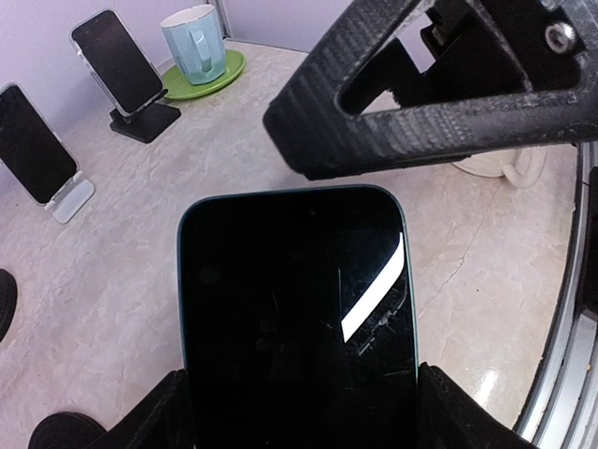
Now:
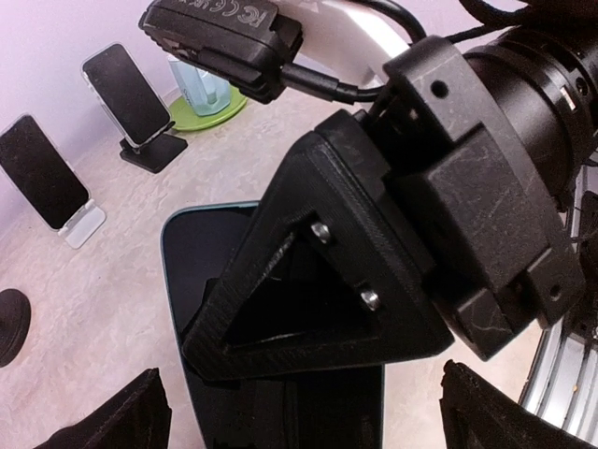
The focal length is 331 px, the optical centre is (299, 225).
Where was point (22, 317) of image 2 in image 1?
[8, 298]
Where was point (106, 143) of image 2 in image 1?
[95, 116]
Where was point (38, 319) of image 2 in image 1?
[25, 299]
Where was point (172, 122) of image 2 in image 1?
[165, 89]
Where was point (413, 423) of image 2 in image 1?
hidden
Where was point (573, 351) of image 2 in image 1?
[586, 328]
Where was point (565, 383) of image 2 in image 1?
[579, 362]
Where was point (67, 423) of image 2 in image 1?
[55, 409]
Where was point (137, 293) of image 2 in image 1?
[127, 267]
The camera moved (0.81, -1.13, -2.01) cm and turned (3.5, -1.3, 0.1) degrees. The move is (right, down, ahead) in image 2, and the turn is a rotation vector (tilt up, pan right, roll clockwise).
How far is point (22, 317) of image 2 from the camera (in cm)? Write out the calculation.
In image 1: (8, 298)
Lens distortion: too large to triangulate
Depth by eye ≈ 29.6 cm
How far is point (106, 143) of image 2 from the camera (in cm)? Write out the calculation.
In image 1: (95, 116)
Lens distortion: too large to triangulate
Depth by eye ≈ 52.7 cm
